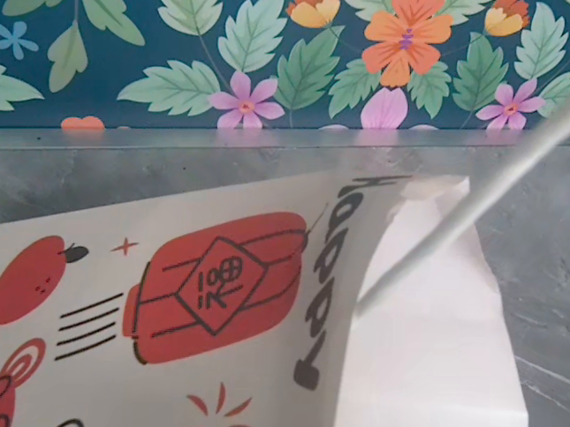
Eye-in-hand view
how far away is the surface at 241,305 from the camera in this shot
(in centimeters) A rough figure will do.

approx. 15 centimetres

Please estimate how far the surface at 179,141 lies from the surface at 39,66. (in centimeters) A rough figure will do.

approx. 11 centimetres

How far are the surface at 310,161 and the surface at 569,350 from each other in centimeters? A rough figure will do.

approx. 23 centimetres

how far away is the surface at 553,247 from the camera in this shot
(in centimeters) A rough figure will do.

approx. 46 centimetres

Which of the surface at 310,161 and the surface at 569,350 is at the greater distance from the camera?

the surface at 310,161

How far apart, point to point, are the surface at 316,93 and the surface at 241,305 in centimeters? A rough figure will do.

approx. 37 centimetres

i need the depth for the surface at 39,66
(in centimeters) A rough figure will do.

approx. 45 centimetres

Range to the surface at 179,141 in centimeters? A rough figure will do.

approx. 48 centimetres

